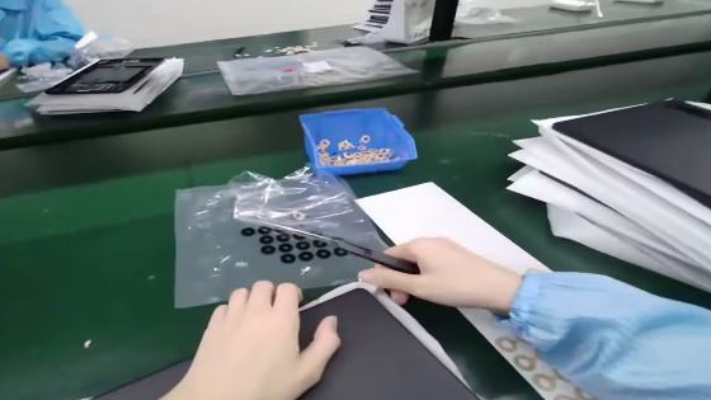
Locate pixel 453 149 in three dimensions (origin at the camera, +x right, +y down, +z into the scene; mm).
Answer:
(127, -90, 543)

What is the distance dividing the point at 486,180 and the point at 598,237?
134 mm

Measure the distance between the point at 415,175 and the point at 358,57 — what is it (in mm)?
621

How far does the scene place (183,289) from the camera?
1.074ft

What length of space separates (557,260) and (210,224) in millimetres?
329

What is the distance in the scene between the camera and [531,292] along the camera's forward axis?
264 millimetres

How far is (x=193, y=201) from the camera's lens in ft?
1.414

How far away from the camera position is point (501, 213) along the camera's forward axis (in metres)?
0.437

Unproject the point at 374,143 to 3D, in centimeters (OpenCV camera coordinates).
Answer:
(2.6, -10.7, 56.7)

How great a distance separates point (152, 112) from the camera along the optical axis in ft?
2.351

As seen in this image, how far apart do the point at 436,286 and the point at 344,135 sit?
35.1 cm

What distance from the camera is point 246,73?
860 millimetres

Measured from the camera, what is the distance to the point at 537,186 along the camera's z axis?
0.430 m

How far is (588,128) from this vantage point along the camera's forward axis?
16.66 inches

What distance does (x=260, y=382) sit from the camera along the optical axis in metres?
0.220

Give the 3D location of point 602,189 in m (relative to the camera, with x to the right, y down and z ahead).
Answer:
(0.217, -0.014, 0.390)
